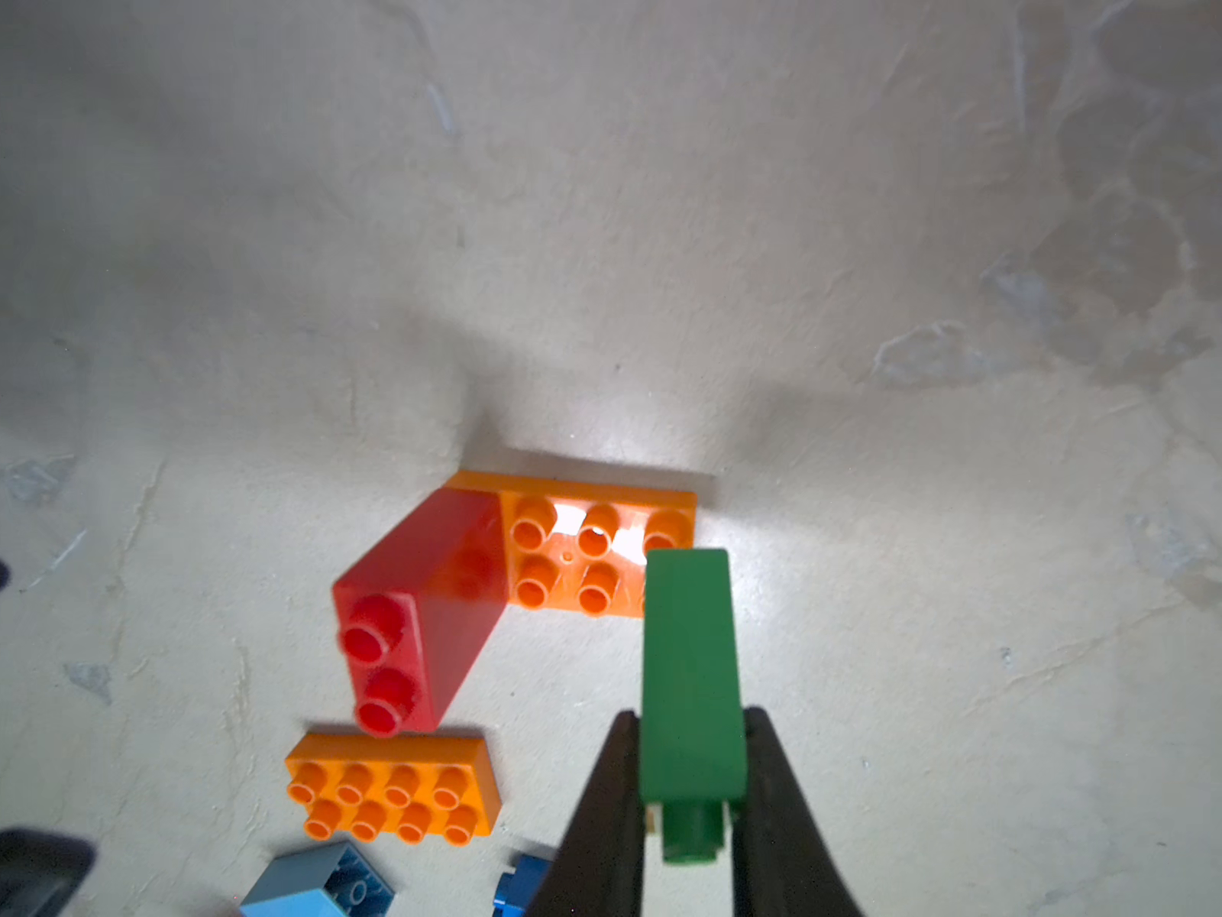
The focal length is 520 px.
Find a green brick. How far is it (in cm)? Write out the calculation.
Position in the image: (686, 659)
Edge pixels: (641, 707), (742, 707)
Size in the image = 742 - 641 = 101 px
Real size ≈ 1.6 cm
Depth = focal length × real size / size in the image = 520 × 1.6 / 101 = 8.2 cm
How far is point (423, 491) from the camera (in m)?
0.141
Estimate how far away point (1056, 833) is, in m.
0.170
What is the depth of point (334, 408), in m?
0.135
